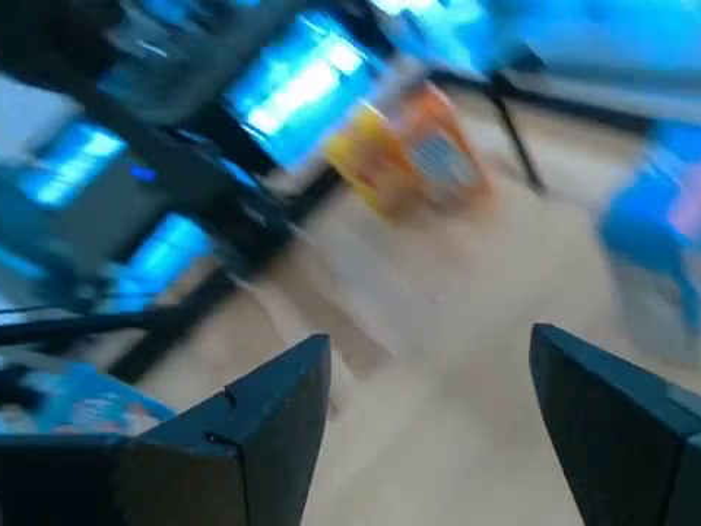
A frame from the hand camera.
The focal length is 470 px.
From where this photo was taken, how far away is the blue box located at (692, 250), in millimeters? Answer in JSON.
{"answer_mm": 196}
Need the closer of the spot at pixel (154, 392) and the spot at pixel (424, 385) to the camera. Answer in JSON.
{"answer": "spot at pixel (424, 385)"}
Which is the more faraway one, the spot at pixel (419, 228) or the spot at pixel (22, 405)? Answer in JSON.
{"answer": "spot at pixel (22, 405)"}
